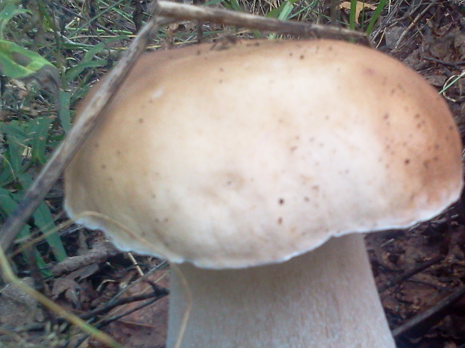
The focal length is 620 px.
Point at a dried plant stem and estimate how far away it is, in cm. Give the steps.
Pixel: (253, 22)
Edges: (156, 8), (366, 37)
Span in the image = √((366 - 156)² + (37 - 8)²) = 212 px
Actual span ≈ 6.6 cm
Depth = focal length × actual span / span in the image = 620 × 6.6 / 212 = 19.3 cm
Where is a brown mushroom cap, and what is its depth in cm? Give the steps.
Pixel: (264, 153)
Edges: (66, 174), (456, 132)
Span in the image = √((456 - 66)² + (174 - 132)²) = 392 px
Actual span ≈ 10.2 cm
Depth = focal length × actual span / span in the image = 620 × 10.2 / 392 = 16.1 cm
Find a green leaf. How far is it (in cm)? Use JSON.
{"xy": [4, 54], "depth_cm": 22.9}
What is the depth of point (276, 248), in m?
0.154
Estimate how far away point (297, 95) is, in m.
0.162
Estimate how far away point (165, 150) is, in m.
0.158
